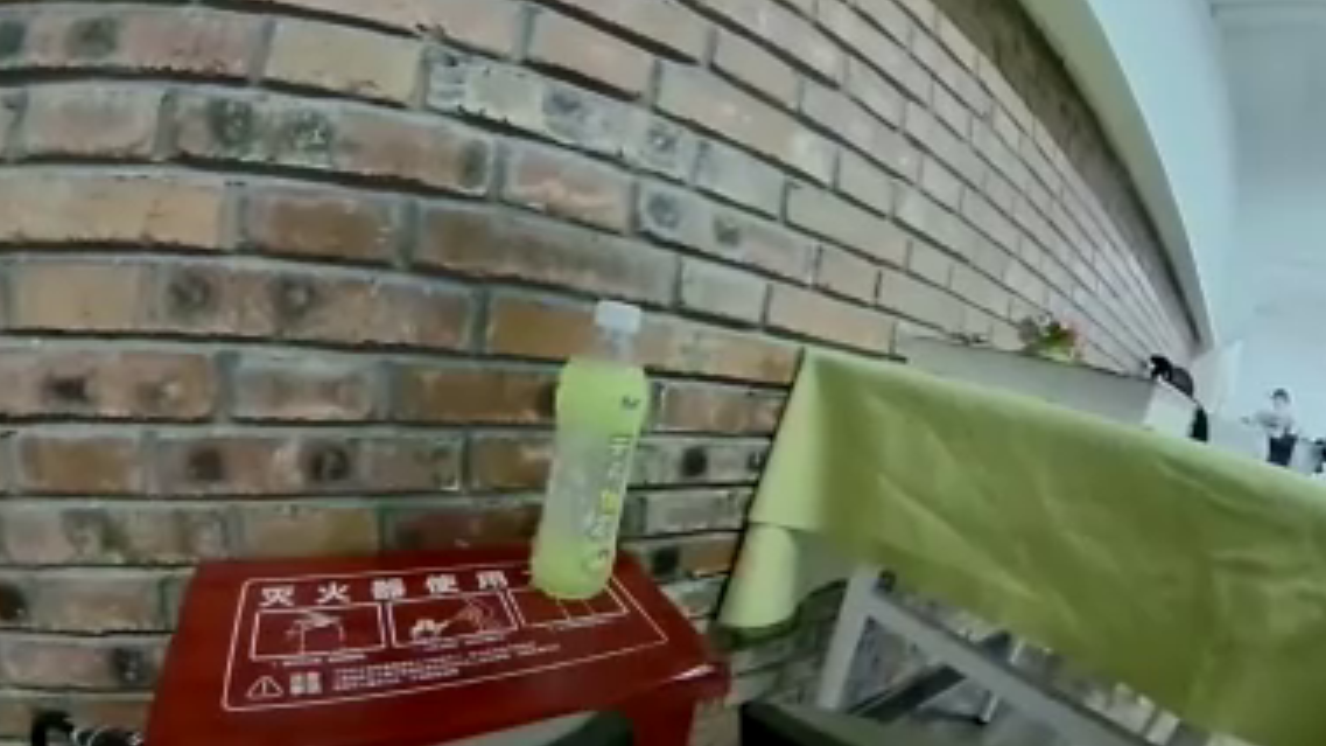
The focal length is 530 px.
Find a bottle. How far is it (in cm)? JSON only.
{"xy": [603, 387], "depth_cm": 34.6}
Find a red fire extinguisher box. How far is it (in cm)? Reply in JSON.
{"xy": [299, 674], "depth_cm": 25.5}
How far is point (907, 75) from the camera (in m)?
0.569
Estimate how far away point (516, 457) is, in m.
0.446
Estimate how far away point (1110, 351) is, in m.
1.302
